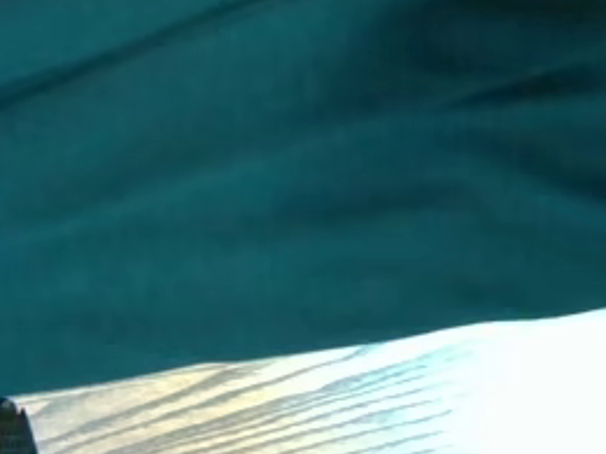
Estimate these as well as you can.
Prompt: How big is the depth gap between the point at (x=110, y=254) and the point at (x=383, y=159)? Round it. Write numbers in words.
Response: Five centimetres

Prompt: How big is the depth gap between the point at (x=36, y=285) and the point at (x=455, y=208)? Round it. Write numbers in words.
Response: Six centimetres

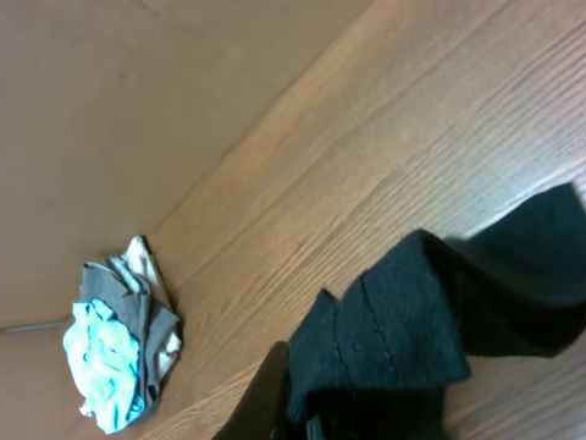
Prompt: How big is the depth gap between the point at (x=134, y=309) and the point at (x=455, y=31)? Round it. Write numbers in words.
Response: Twenty-three centimetres

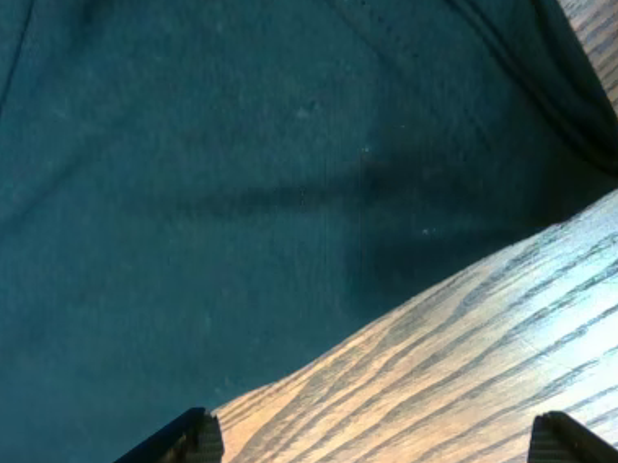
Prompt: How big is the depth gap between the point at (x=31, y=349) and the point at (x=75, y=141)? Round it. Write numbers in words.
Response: Six centimetres

